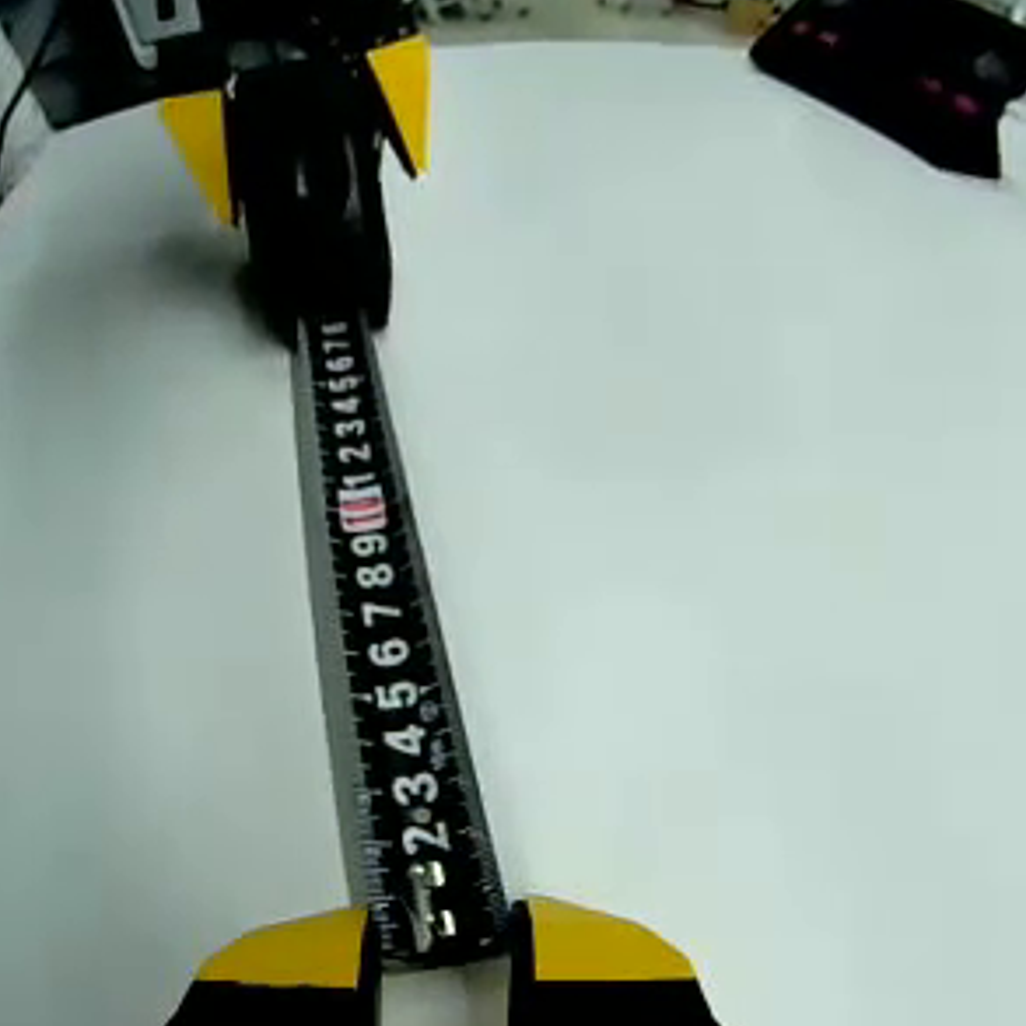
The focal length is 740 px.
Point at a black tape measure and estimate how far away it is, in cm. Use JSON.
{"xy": [432, 894], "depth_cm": 11.7}
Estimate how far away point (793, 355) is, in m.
0.21
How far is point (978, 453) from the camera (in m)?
0.18
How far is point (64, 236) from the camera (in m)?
0.33
